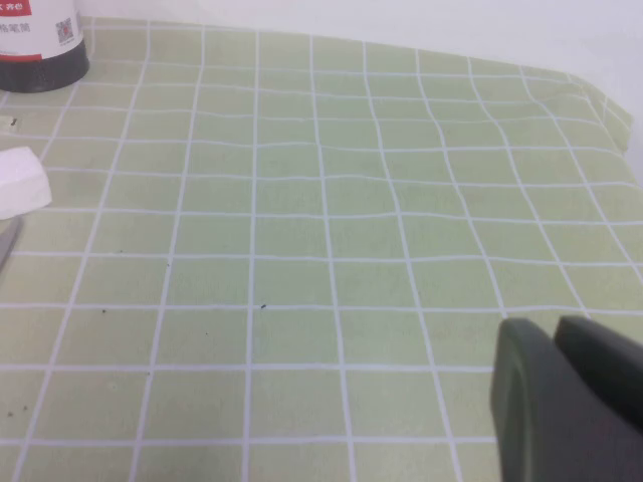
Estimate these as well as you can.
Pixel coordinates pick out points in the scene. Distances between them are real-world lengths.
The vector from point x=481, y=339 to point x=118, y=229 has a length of 7.2in.
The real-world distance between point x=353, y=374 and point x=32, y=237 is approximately 6.6in.
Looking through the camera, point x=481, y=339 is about 10.7in away.
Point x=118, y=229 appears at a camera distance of 11.9in.
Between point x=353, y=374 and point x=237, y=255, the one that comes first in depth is point x=353, y=374.
